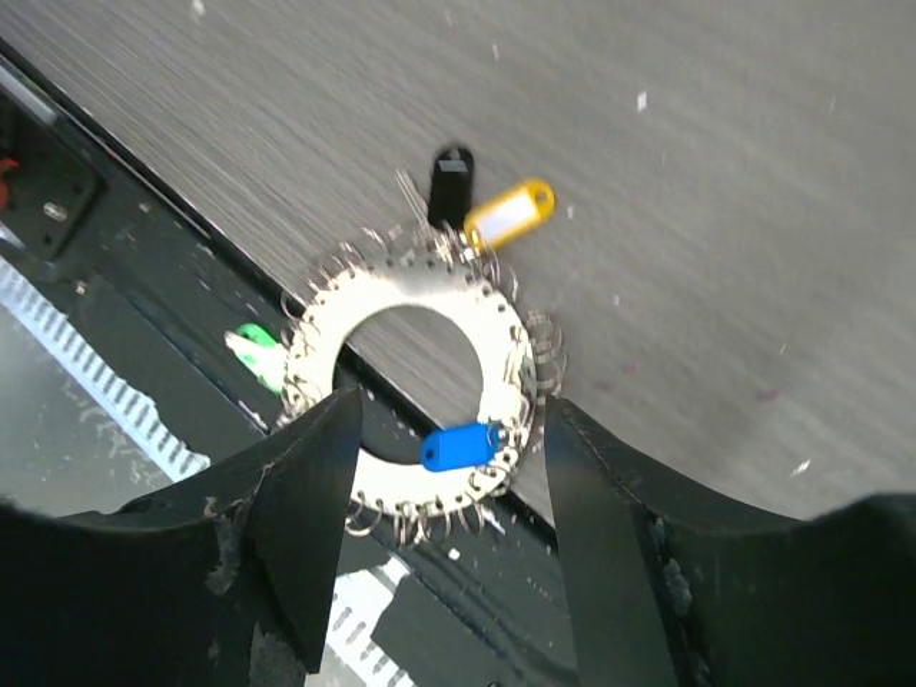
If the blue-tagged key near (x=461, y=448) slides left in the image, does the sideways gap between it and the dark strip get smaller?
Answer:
yes
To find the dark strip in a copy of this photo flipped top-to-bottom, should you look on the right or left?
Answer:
left
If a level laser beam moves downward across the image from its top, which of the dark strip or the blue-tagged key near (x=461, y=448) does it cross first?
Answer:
the dark strip
